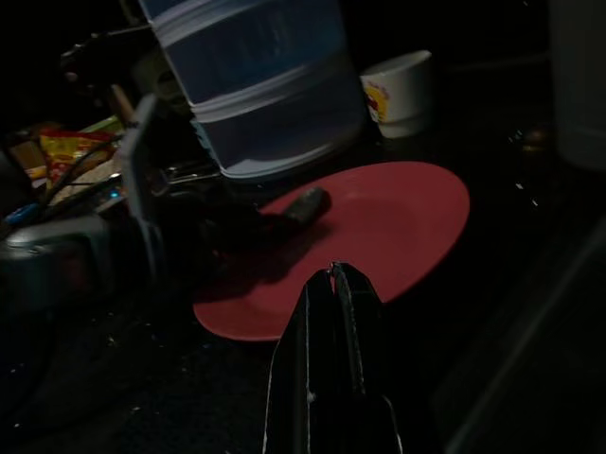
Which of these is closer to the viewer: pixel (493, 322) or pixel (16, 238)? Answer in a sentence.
Comparing pixel (493, 322) with pixel (16, 238), the nearer to the camera is pixel (493, 322).
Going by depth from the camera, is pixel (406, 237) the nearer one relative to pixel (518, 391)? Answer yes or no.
no
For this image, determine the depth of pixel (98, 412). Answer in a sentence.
Along the camera's viewing axis, pixel (98, 412) is 25.5 cm out.
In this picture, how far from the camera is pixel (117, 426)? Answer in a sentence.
Pixel (117, 426) sits 23.9 cm from the camera.
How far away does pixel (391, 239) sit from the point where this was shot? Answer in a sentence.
From the viewpoint of this photo, pixel (391, 239) is 28.2 cm away.
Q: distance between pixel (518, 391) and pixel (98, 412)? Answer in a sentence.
The distance separating pixel (518, 391) and pixel (98, 412) is roughly 25.8 cm.
